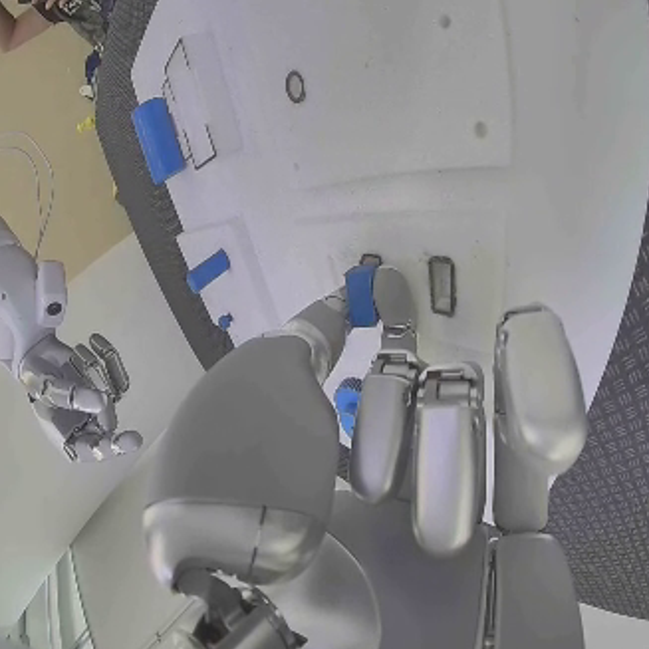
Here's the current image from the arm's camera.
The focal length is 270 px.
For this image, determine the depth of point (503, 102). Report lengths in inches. 2.4 inches
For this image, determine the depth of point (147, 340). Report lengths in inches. 51.2 inches
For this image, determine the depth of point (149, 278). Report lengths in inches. 50.3 inches
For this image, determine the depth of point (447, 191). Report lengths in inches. 3.6 inches
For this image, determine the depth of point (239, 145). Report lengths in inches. 6.2 inches
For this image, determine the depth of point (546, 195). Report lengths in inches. 2.7 inches
